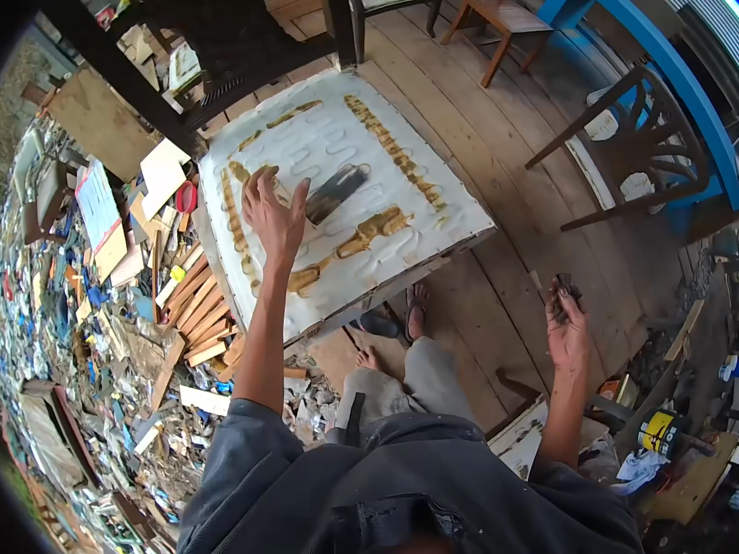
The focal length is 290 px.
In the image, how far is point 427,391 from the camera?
61.6 centimetres

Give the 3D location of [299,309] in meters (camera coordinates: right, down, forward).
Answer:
(-0.118, 0.055, 0.472)

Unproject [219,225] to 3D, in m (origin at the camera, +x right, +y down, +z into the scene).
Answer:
(-0.288, -0.096, 0.485)

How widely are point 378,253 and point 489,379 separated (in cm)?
109.0

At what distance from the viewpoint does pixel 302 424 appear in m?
1.414

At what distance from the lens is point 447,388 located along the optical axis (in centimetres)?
61.5

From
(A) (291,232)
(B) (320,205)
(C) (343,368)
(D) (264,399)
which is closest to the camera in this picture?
(D) (264,399)

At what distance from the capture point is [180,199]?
1372 millimetres

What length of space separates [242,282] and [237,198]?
0.153 m

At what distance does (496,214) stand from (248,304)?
4.161 ft

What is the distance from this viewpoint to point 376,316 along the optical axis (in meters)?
1.230

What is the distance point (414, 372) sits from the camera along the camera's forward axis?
72.3cm

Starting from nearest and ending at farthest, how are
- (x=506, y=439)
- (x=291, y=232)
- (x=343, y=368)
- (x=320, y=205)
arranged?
(x=291, y=232)
(x=320, y=205)
(x=506, y=439)
(x=343, y=368)

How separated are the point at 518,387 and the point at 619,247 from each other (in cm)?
114.7

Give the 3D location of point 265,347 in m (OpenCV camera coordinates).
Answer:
(-0.138, 0.093, 0.354)

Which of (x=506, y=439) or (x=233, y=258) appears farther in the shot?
(x=506, y=439)

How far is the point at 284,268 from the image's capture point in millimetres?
396

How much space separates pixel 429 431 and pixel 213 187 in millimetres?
626

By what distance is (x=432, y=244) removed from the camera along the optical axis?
18.67 inches

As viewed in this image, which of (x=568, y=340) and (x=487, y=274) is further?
(x=487, y=274)

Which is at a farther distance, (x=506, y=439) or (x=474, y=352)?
(x=474, y=352)

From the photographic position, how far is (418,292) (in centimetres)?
123.8

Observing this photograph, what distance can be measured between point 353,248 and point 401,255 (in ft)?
0.269
